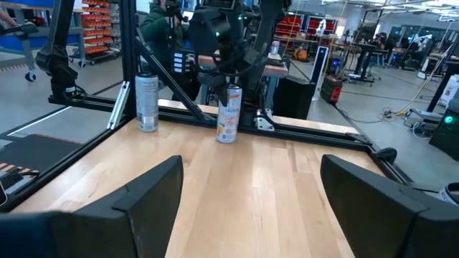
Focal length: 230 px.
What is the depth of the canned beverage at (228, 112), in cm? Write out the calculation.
Real span ≈ 15.9 cm
Opposite edges: (225, 142), (232, 84)
Apparent span = √((232 − 225)² + (142 − 84)²) = 58 px
Depth = focal length × real span / apparent span = 230 × 15.9 / 58 = 63.1 cm
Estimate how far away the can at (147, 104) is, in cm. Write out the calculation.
Real span ≈ 15.7 cm
Opposite edges: (147, 73), (147, 131)
Apparent span = 131 − 73 = 58 px
Depth = focal length × real span / apparent span = 230 × 15.7 / 58 = 62.3 cm
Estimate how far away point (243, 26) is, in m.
0.482
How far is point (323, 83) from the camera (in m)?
4.228
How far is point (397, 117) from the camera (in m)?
3.743
